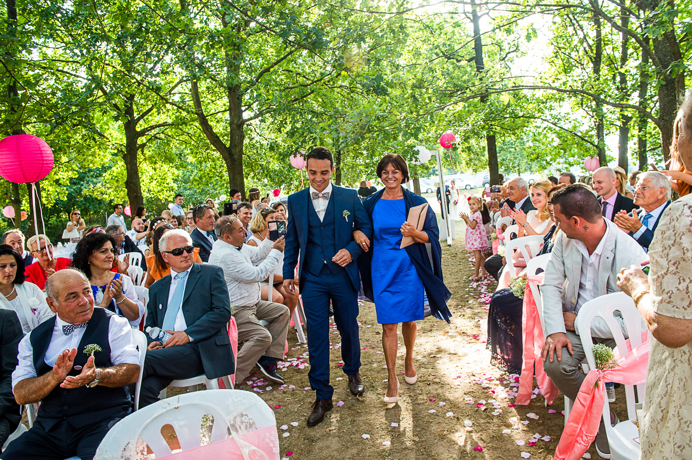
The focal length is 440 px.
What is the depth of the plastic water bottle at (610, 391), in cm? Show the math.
Edge pixels: (609, 382), (611, 402)
Physical size ≈ 13.4 cm
Apparent size = sqrt((611 - 609)^2 + (402 - 382)^2) = 20 px
Depth = focal length * physical size / apparent size = 440 * 13.4 / 20 = 294.8 cm
